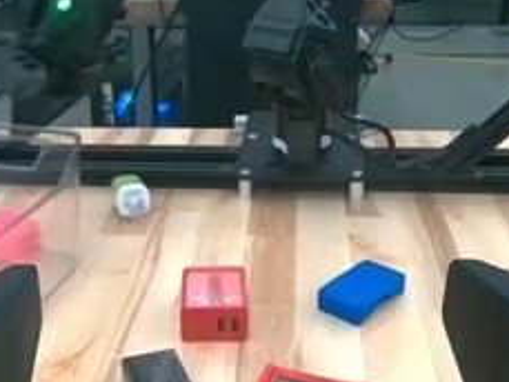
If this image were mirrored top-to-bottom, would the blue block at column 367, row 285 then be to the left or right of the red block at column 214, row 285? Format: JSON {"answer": "right"}
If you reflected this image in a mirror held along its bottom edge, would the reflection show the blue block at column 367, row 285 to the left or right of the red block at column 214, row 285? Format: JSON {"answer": "right"}
